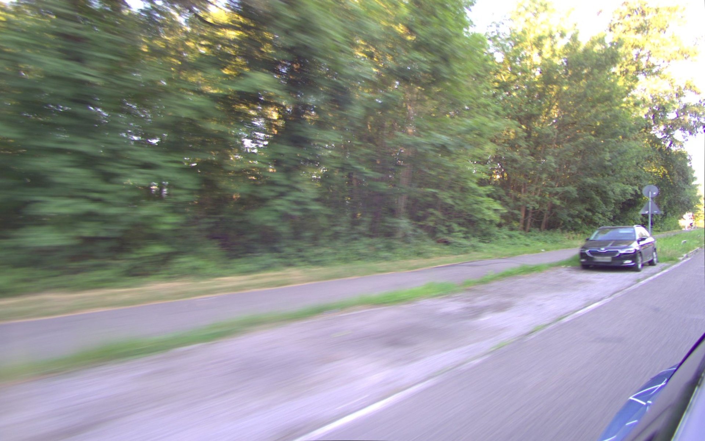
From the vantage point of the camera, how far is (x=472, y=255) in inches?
553

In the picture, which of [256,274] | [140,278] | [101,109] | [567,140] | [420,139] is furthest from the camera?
[567,140]

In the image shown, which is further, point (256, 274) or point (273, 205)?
point (273, 205)

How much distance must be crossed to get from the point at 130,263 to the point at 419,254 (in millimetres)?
9383

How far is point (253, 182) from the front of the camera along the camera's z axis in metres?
10.5

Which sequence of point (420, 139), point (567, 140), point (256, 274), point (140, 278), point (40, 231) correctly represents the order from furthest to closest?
point (567, 140) → point (420, 139) → point (256, 274) → point (140, 278) → point (40, 231)

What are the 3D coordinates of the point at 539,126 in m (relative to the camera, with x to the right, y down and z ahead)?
(12.14, -5.43, 23.04)

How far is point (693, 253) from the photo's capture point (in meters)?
15.9

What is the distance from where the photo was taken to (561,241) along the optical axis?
2197cm

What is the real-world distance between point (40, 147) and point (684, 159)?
41.6 meters

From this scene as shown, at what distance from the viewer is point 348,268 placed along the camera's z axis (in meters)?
10.0

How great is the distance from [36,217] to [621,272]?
14.9m

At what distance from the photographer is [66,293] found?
6.54 meters

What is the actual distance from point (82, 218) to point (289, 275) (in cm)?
438

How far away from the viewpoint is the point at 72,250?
701cm

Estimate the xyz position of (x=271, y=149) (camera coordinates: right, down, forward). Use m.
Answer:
(-1.93, -1.63, 9.22)

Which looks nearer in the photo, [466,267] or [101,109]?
[101,109]

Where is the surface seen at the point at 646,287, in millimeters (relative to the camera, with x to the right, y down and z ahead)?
(6643, 1518, 8118)

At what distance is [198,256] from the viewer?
8.63 meters

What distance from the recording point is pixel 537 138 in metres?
25.6

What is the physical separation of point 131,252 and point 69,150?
2231mm

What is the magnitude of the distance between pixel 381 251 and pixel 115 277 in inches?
306

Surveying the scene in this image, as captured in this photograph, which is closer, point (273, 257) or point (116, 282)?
point (116, 282)
